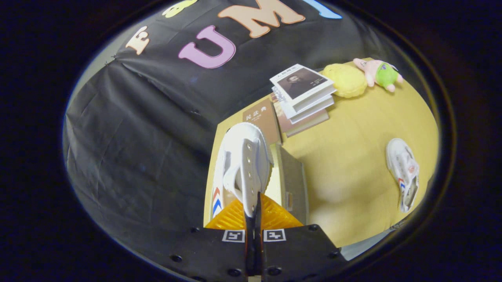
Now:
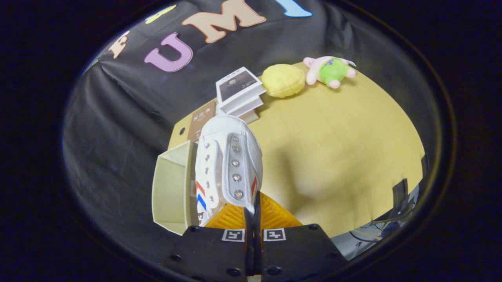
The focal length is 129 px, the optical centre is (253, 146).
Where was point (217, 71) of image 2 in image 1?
[264, 68]
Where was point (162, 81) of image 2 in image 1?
[200, 78]
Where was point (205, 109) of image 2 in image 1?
[259, 108]
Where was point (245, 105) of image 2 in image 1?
[318, 103]
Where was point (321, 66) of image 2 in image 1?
[377, 70]
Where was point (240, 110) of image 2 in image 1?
[313, 109]
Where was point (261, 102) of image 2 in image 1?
[332, 102]
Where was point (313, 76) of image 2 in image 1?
[372, 78]
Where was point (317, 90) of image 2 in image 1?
[376, 92]
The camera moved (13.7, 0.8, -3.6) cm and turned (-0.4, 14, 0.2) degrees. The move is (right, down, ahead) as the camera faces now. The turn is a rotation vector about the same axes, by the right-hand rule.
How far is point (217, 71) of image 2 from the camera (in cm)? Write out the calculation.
In image 1: (264, 68)
Lens distortion: too large to triangulate
Depth by eye ≈ 62.5 cm
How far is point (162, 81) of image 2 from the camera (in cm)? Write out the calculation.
In image 1: (200, 78)
Lens distortion: too large to triangulate
Depth by eye ≈ 58.2 cm
